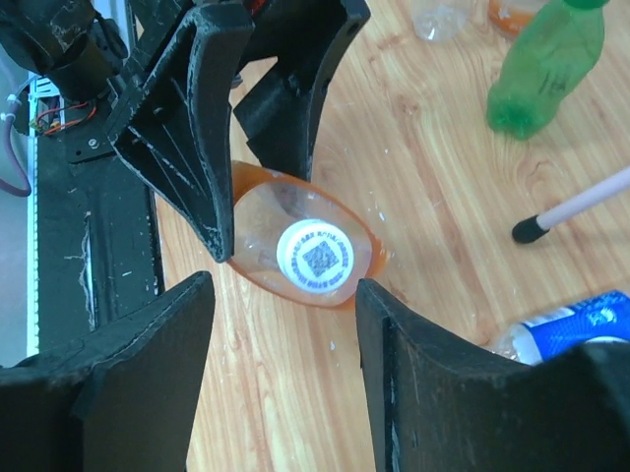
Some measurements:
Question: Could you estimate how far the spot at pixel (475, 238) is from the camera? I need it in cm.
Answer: Estimated at 37.7 cm.

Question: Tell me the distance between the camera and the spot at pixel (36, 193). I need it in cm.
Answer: Looks like 43.5 cm.

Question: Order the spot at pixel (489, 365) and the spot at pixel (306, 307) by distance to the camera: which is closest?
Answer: The spot at pixel (489, 365), by the look of it.

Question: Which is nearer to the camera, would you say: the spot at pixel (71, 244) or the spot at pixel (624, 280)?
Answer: The spot at pixel (624, 280).

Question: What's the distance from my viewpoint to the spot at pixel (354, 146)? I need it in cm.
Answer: About 42.2 cm.

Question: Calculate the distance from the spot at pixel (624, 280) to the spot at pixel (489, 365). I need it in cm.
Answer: My estimate is 36.1 cm.

